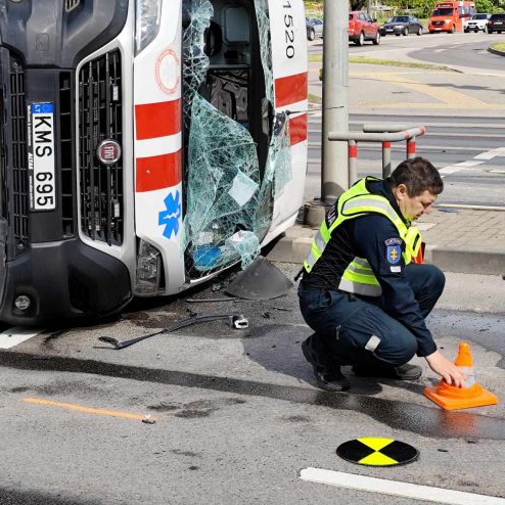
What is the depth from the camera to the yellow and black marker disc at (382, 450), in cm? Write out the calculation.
Edges: (335, 450), (419, 455)
Physical span parallel to the image plane ≈ 36.4 cm
Span in pixels = √((419 - 335)² + (455 - 450)²) = 84 px
Focal length ≈ 1140 px
Distance from the camera = focal length · physical span / span in pixels = 1140 · 36.4 / 84 = 494.0 cm
